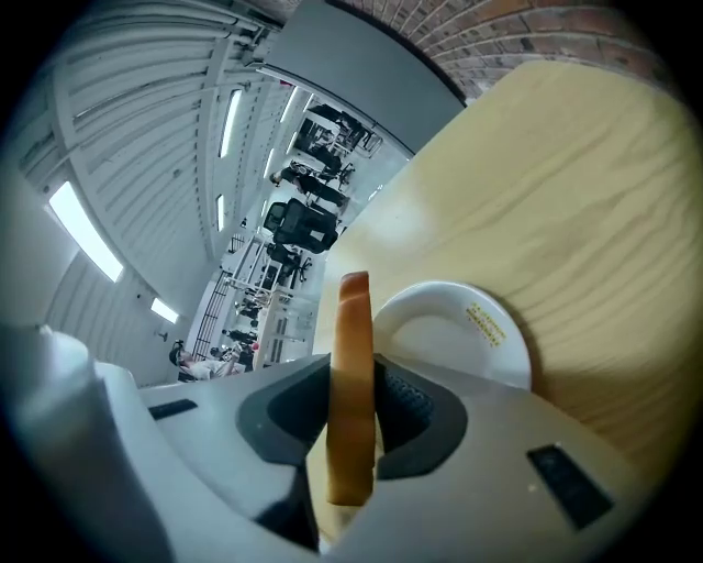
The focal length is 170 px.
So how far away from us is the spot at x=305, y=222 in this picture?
Maybe 184.4 centimeters.
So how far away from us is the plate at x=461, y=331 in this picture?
Maybe 10.4 centimeters.
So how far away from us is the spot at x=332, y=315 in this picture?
Maybe 31.5 centimeters.
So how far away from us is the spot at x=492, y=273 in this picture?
Maybe 10.4 centimeters.
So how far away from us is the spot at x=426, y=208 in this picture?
Maybe 19.1 centimeters.
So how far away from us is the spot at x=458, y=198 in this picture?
Maybe 15.2 centimeters.
